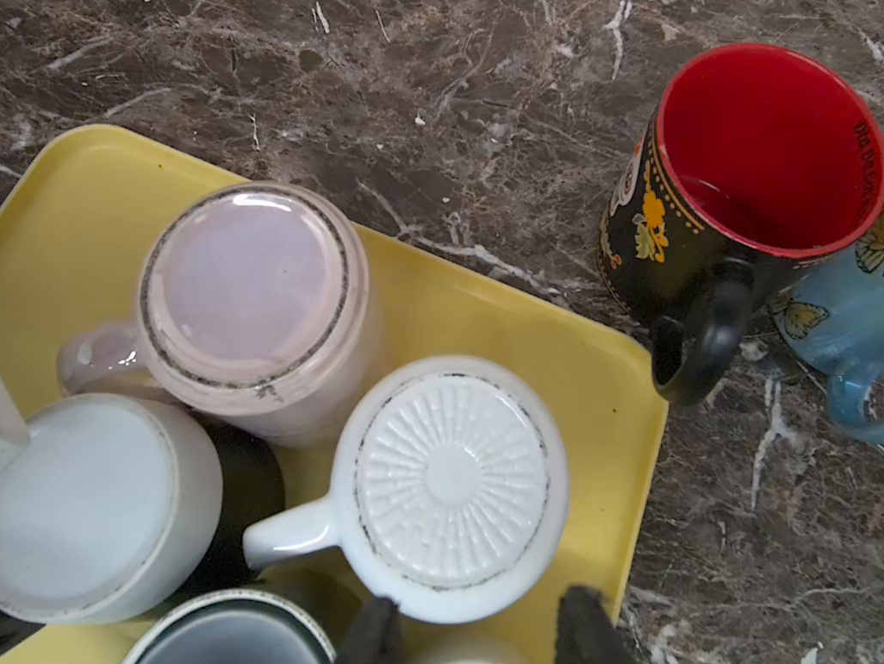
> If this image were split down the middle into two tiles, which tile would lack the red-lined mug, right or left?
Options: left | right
left
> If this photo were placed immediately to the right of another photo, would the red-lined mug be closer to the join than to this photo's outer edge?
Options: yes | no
no
